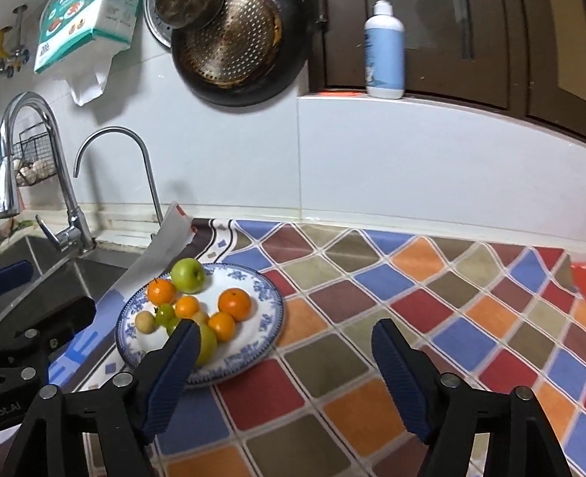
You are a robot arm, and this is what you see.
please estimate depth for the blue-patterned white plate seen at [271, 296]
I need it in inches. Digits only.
14.2

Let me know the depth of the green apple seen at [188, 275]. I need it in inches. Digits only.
14.2

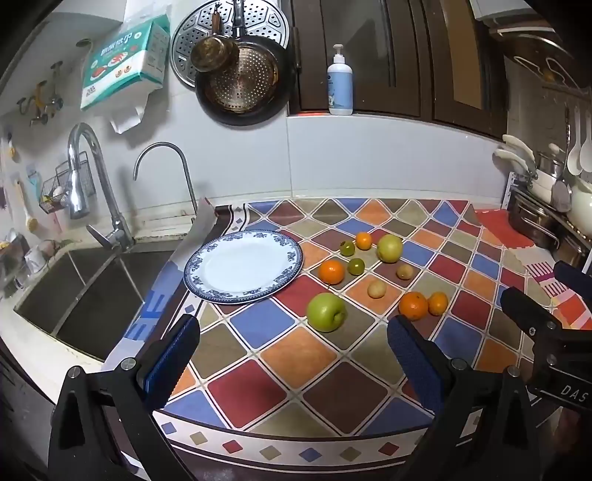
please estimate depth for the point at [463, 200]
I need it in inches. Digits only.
20.5

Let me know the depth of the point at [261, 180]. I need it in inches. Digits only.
21.5

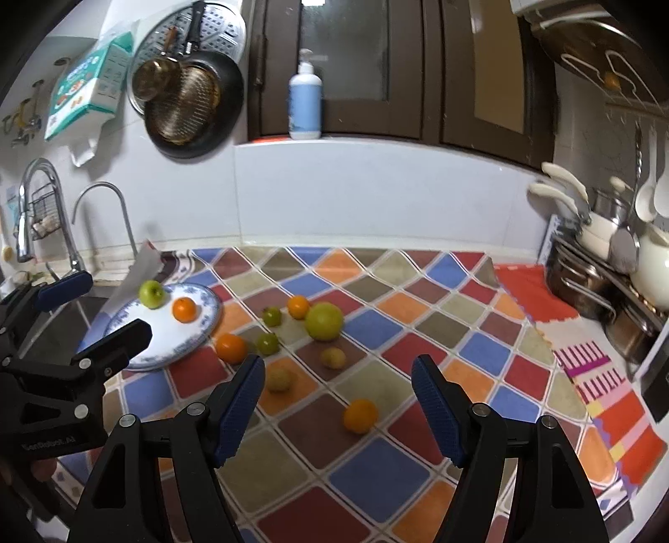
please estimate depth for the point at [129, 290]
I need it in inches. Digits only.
15.2

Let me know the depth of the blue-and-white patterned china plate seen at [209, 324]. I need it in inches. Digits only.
13.1

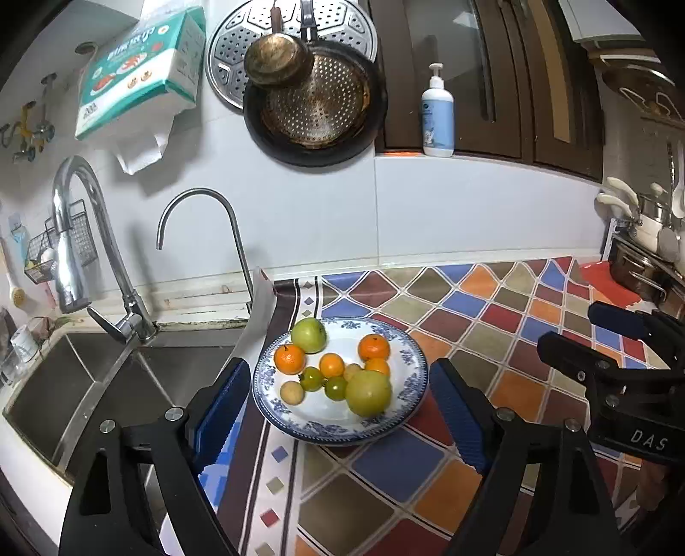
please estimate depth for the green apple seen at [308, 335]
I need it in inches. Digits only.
13.4

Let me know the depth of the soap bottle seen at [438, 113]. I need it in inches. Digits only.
14.3

